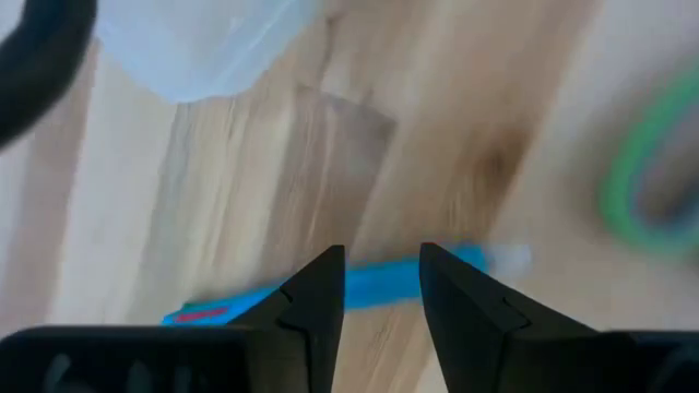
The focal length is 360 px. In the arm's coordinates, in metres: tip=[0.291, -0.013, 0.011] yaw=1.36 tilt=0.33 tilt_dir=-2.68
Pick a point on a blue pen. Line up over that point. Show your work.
Blue pen: pixel (382, 283)
Spot straight below the gripper: (392, 245)
Offset right in the image ≈ -0.004 m
Offset up in the image ≈ -0.015 m
Image right, in the arm's axes = (cos(yaw), sin(yaw)) = (cos(1.36), sin(1.36)) = (0.209, 0.978)
Image up, in the arm's axes = (-sin(yaw), cos(yaw)) = (-0.978, 0.209)
Move = offset right × image right + offset up × image up = -0.004 × (0.209, 0.978) + (-0.015) × (-0.978, 0.209) = (0.014, -0.007) m
New position = tip + move = (0.291, -0.013) + (0.014, -0.007) = (0.305, -0.020) m
Length of the move = √(0.014² + (-0.007)²) = 0.016 m
Already lined up (within 0.02 m)? 0.016 < 0.02, so yes
